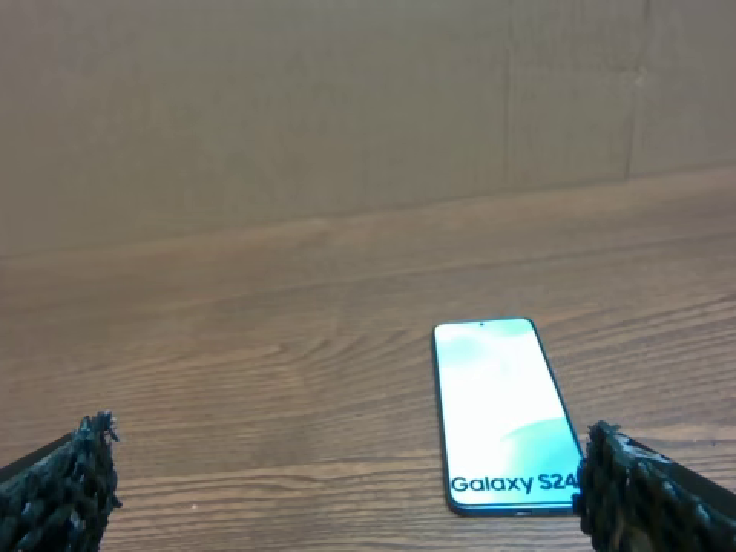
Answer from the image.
What depth does the camera see the surface at (710, 183) at? Give it in cm. Answer: Around 56 centimeters.
How far off is the surface at (446, 391) from whoever took this picture? Give it in cm. Answer: Around 33 centimeters.
What is the depth value of the surface at (534, 135)? Give it in cm. Answer: Around 57 centimeters.
